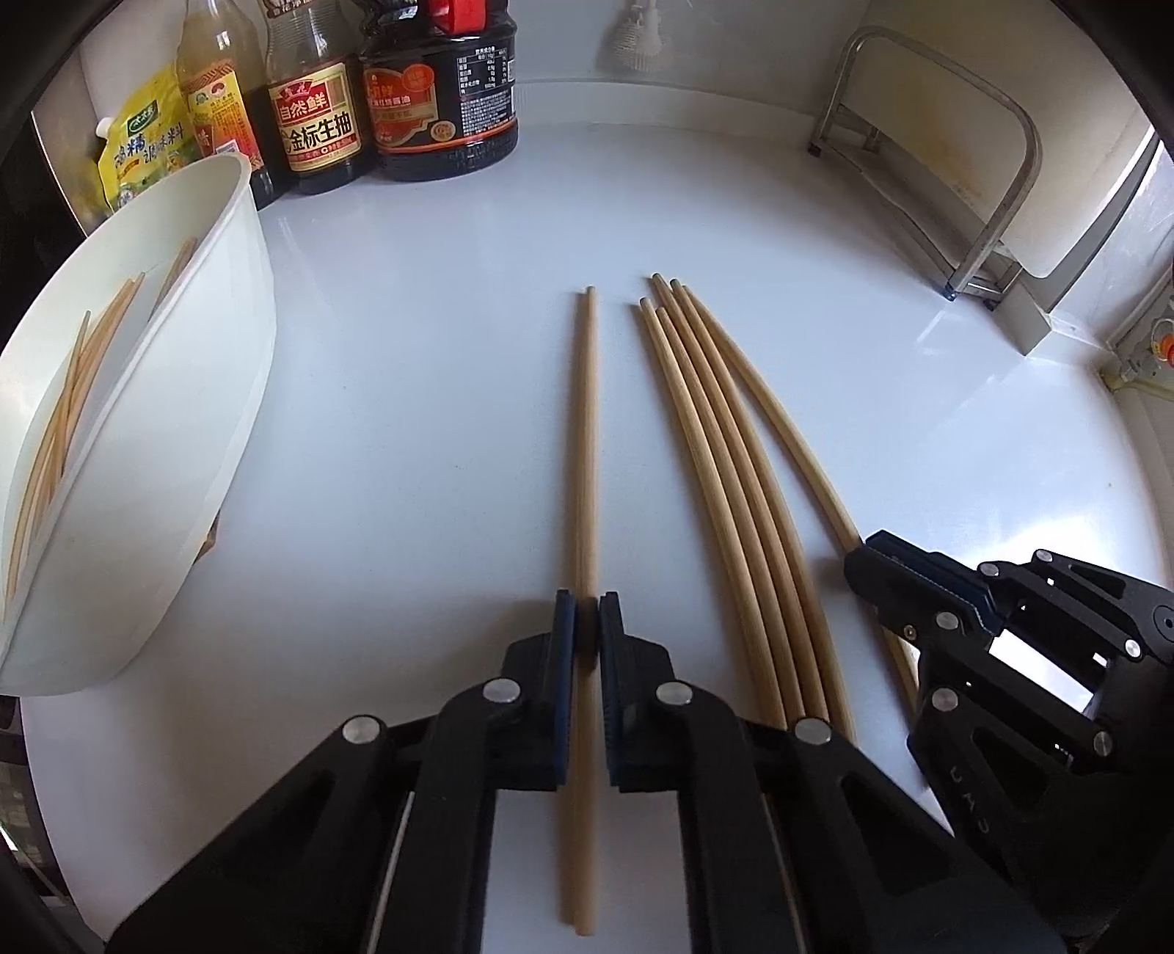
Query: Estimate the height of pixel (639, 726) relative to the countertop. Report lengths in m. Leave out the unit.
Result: 0.048
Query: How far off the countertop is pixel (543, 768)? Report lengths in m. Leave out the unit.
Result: 0.052
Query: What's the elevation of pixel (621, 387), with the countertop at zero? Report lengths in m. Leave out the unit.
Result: 0.000
